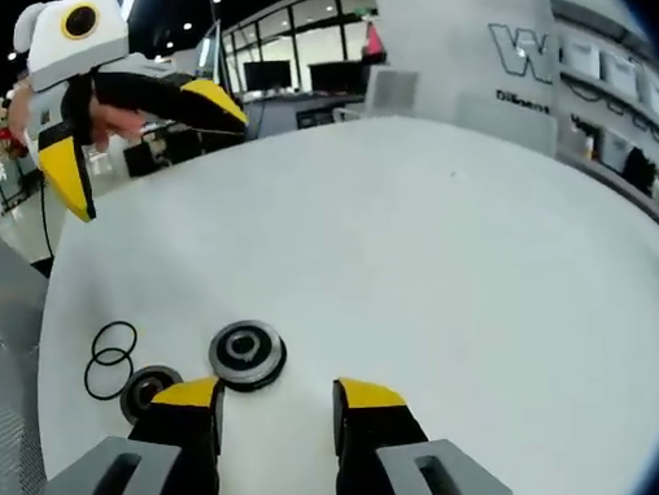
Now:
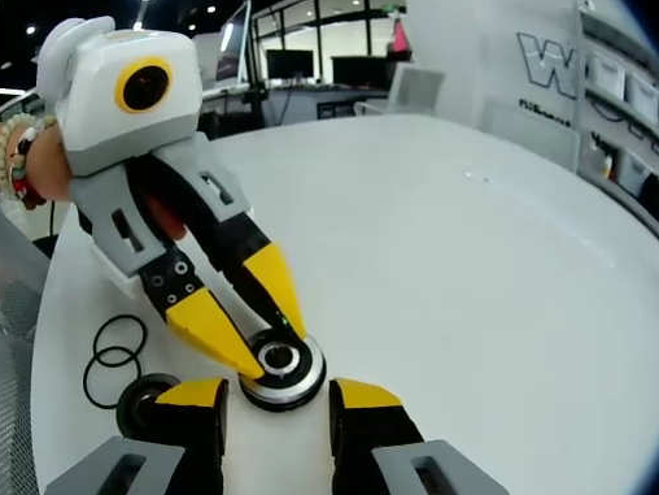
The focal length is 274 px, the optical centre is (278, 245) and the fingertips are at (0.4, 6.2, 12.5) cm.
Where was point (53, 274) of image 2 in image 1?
[52, 289]
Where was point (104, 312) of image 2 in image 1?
[100, 319]
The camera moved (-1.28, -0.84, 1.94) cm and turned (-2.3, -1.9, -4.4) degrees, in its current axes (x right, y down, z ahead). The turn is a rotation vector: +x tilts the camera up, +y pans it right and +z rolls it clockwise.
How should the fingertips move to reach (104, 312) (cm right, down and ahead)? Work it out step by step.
Match in image 1: (100, 319)
Lens distortion: large, but it has little effect on this depth
Corrected for the turn = (100, 319) rotated by (2.3, 1.9, 4.4) degrees = (110, 293)
Disparity in y = 293 - 312 = -19 px
Pixels from centre = 293 - 245 = 48 px
Depth = (focal length * move down - pixels from centre * move ahead) / disparity = (274 * (-0.84) - 48 * 1.94) / (-19) = (-230.16 - 93.12) / (-19) = -323.28 / (-19) = 17.0 cm
Right of the camera ≈ -12.9 cm
Down from the camera ≈ 4.9 cm
From the fingertips = (right, down, depth) - fingertips = (-12.9, 4.9, 17.0) - (0.4, 6.2, 12.5) = (-13.3, -1.3, 4.5) cm
Between the fingers? no
